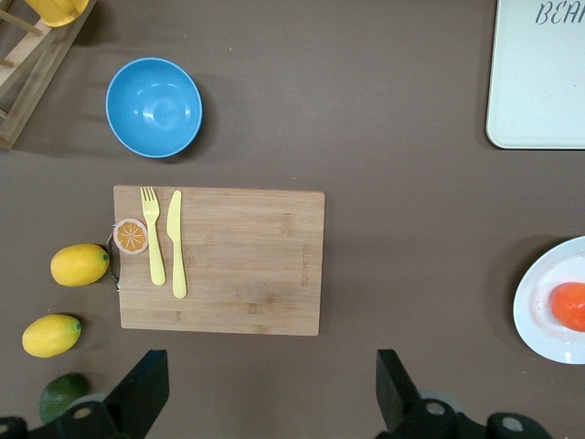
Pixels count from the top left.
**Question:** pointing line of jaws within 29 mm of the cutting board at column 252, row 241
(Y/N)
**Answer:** N.

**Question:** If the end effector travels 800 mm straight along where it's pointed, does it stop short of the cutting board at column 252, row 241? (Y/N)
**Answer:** N.

